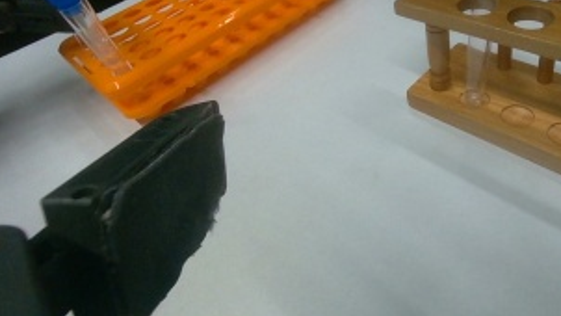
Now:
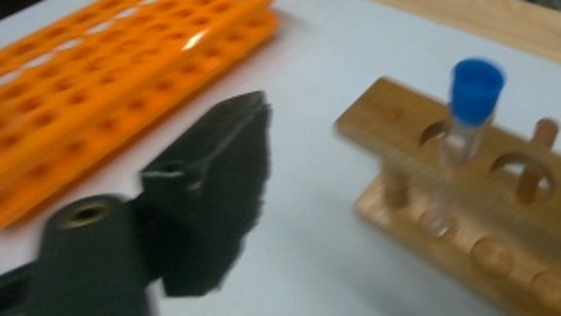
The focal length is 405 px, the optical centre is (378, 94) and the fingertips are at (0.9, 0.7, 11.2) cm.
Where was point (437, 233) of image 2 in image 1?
[474, 104]
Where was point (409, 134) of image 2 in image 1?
[448, 3]
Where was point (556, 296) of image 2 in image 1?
out of view
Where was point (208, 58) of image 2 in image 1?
[287, 8]
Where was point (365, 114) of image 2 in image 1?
out of view
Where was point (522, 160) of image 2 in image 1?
[532, 14]
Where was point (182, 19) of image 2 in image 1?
out of view
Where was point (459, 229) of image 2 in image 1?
[490, 101]
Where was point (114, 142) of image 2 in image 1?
[220, 62]
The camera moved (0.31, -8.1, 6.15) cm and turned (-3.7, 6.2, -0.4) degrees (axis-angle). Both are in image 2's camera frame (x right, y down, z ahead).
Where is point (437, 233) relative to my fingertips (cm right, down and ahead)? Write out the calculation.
Same point in image 1: (474, 104)
Lens distortion: small
With the camera's turn undone = (474, 104) rotated by (3.7, -6.2, 0.4) degrees = (429, 78)
Disparity in y = 78 - 233 = -155 px
Pixels from centre = 78 - 94 = -16 px
Depth = (focal length * move down - pixels from centre * move ahead) / disparity = (405 * (-8.1) - (-16) * 6.15) / (-155) = (-3280.5 - (-98.4)) / (-155) = -3182.1 / (-155) = 20.5 cm
Right of the camera = (x - centre x) * depth / focal length = (437 - 378) * 20.5 / 405 = 3.0 cm
Down from the camera = (y - centre y) * depth / focal length = (233 - 94) * 20.5 / 405 = 7.0 cm
Offset = (right, down, depth) - fingertips = (3.0, 7.0, 20.5) - (0.9, 0.7, 11.2) = (2.1, 6.3, 9.3) cm
Between the fingers? no
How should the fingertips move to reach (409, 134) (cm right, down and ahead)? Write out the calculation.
Same point in image 1: (448, 3)
Lens distortion: small
With the camera's turn undone = (448, 3) rotated by (3.7, -6.2, 0.4) degrees = (405, -23)
Disparity in y = -23 - 134 = -157 px
Pixels from centre = -23 - 94 = -117 px
Depth = (focal length * move down - pixels from centre * move ahead) / disparity = (405 * (-8.1) - (-117) * 6.15) / (-157) = (-3280.5 - (-719.55)) / (-157) = -2560.95 / (-157) = 16.3 cm
Right of the camera = (x - centre x) * depth / focal length = (409 - 378) * 16.3 / 405 = 1.2 cm
Down from the camera = (y - centre y) * depth / focal length = (134 - 94) * 16.3 / 405 = 1.6 cm
Offset = (right, down, depth) - fingertips = (1.2, 1.6, 16.3) - (0.9, 0.7, 11.2) = (0.3, 0.9, 5.1) cm
Between the fingers? no
